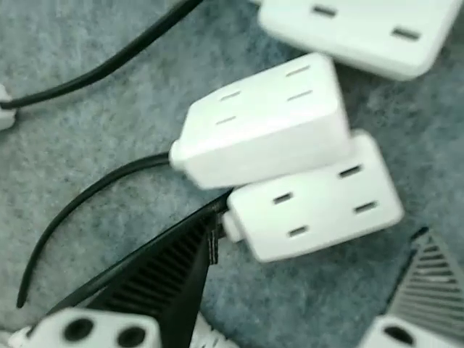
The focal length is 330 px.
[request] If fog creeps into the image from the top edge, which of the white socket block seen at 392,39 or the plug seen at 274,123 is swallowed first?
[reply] the white socket block
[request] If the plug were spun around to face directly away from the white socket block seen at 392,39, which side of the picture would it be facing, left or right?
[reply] left
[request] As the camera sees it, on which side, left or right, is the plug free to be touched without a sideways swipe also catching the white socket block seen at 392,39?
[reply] left
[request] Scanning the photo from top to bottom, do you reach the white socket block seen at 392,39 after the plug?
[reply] no
